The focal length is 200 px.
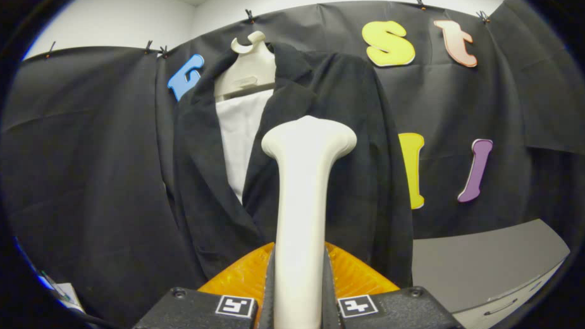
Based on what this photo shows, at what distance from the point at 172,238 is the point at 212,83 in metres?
0.946

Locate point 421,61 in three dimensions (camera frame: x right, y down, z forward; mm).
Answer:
(459, -429, 527)

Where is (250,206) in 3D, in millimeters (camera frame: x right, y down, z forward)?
(-63, 71, 290)

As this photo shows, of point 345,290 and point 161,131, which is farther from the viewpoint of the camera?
point 161,131

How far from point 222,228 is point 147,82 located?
0.999 metres

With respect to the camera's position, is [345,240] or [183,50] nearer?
[345,240]

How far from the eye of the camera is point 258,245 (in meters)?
0.279

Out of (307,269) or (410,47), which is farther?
(410,47)

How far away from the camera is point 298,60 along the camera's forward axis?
265 mm

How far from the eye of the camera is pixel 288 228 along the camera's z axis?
0.116 metres

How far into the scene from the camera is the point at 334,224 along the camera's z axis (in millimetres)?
246

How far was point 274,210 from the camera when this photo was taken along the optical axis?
0.901 feet

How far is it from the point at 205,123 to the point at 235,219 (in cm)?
18.5

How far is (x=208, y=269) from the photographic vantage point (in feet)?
1.066

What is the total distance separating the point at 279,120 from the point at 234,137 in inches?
3.49

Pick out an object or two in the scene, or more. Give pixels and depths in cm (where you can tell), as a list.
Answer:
- cream hanger [248,64]
- black jacket [360,135]
- garment steamer [302,198]: 12.5 cm

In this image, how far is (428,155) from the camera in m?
0.583

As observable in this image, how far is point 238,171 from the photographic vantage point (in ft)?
0.982
